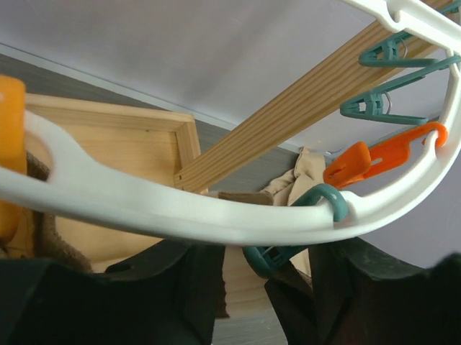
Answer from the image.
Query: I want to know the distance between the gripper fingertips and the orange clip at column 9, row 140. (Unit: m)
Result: 0.104 metres.
